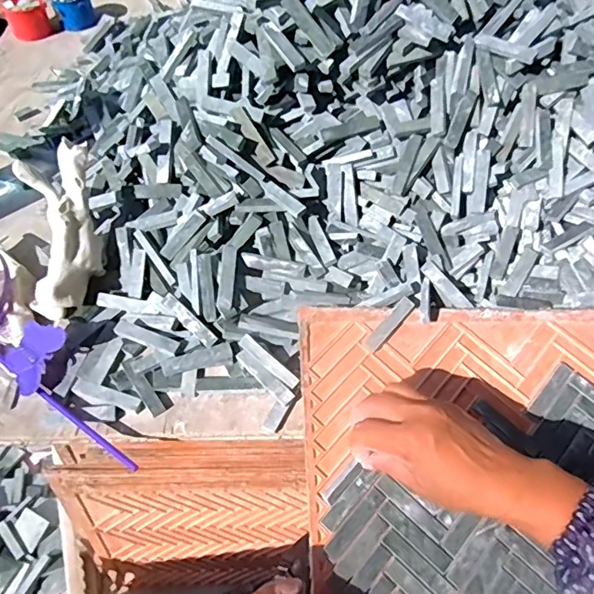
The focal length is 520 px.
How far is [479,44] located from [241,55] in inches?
9.37

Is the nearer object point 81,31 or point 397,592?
point 397,592

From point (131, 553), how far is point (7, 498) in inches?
9.61

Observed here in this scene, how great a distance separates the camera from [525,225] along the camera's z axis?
533 millimetres

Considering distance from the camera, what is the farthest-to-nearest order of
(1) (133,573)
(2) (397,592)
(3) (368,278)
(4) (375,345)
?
(1) (133,573) > (3) (368,278) > (4) (375,345) > (2) (397,592)

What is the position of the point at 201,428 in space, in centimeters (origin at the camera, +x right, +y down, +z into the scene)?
(-8.4, 11.5, 44.6)

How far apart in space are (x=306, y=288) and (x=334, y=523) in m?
0.215

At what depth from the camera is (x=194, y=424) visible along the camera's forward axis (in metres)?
0.448

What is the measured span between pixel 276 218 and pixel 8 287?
0.264 metres

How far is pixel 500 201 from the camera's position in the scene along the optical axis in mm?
555

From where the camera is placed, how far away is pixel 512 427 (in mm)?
442

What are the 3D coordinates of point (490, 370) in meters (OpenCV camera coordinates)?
(0.174, 0.066, 0.468)

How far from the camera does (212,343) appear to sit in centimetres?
47.3

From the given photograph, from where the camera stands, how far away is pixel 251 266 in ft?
1.644

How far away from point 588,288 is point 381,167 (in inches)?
9.28

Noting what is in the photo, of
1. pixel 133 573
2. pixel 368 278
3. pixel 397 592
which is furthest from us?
pixel 133 573

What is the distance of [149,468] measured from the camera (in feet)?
1.937

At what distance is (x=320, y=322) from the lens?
47.4cm

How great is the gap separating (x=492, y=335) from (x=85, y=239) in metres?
0.387

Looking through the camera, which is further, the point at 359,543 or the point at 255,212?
the point at 255,212

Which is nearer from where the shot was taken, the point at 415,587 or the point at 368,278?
the point at 415,587

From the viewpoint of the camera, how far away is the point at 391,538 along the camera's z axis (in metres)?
0.394

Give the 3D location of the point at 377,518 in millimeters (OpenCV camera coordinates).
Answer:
(63, 172, 400)
